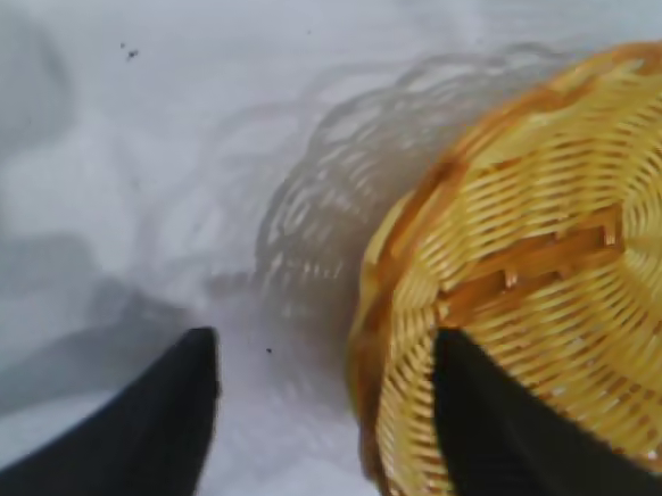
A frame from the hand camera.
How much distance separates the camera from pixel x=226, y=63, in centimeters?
14.5
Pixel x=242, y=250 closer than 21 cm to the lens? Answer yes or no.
yes
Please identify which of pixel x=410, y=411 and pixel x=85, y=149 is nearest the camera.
pixel x=85, y=149
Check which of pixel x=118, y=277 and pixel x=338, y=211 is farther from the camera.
pixel x=338, y=211
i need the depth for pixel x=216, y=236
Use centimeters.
15.1
